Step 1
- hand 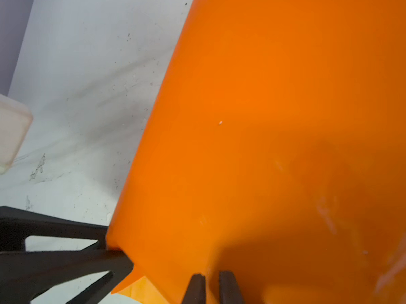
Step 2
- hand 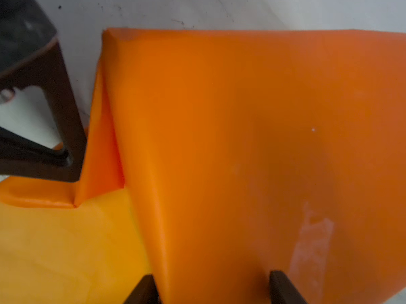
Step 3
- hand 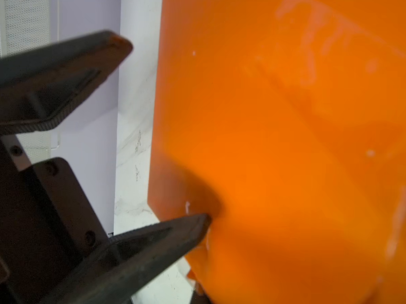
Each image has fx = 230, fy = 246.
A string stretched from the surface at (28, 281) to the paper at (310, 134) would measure 119 millimetres.
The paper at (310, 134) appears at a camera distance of 50 millimetres.
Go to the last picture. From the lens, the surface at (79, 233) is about 119 millimetres away.
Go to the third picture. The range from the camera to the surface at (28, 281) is 96 millimetres.
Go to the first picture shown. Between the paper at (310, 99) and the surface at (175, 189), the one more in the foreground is the paper at (310, 99).
